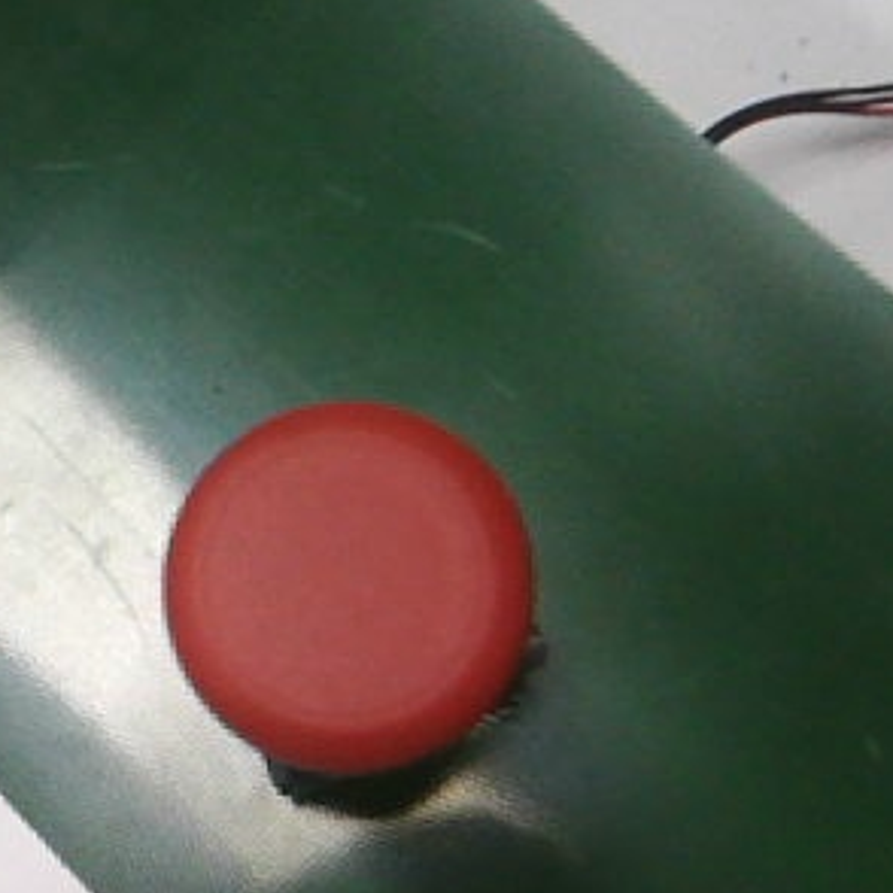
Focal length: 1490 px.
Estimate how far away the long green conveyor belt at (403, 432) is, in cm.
22.5
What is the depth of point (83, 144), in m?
0.243
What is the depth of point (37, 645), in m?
0.231
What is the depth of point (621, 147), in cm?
23.0
